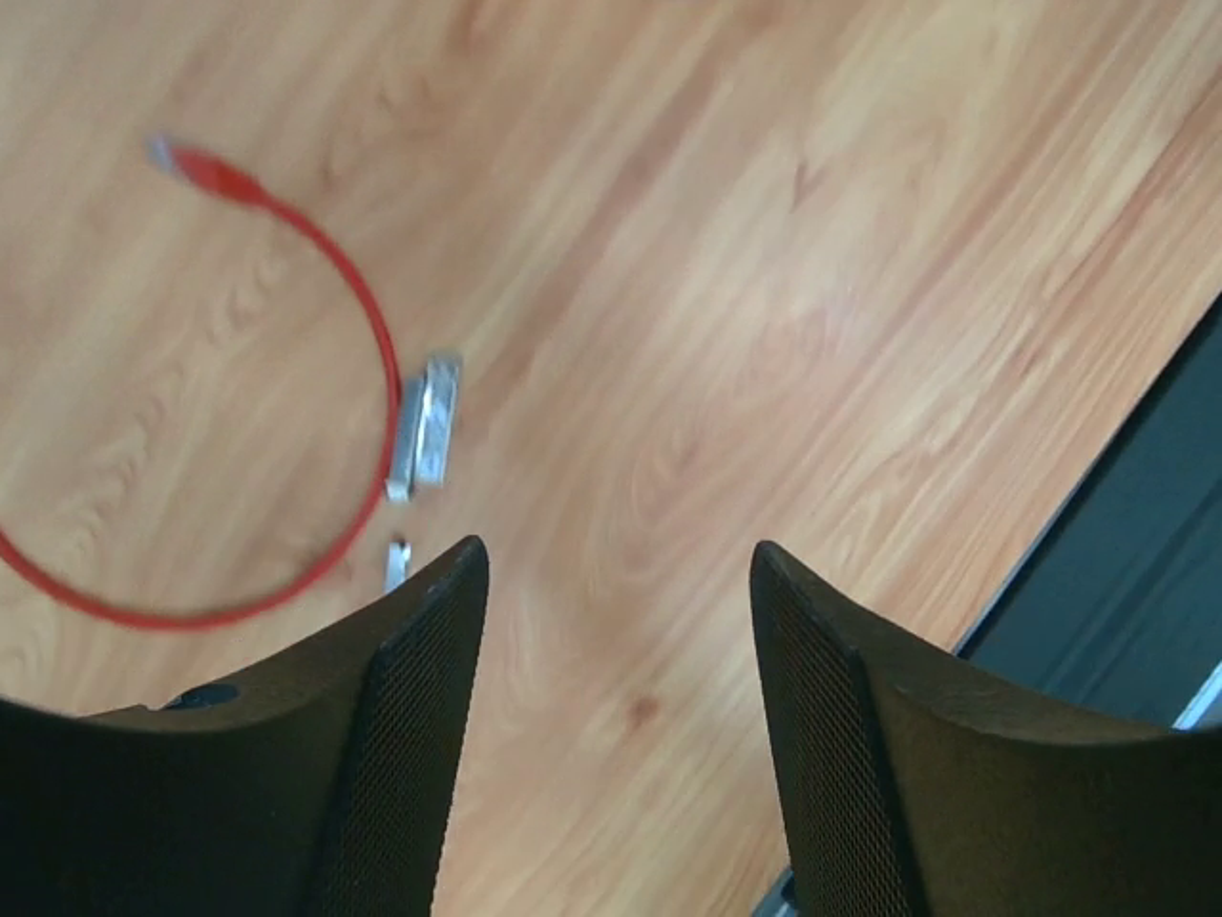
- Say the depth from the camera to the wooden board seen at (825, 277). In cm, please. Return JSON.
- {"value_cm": 34.8}
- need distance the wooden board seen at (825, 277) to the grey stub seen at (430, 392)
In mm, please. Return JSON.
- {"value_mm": 189}
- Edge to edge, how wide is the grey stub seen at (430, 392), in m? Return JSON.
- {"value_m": 0.023}
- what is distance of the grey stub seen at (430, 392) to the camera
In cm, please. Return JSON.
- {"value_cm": 33.0}
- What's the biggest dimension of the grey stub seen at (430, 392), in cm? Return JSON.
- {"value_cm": 6.5}
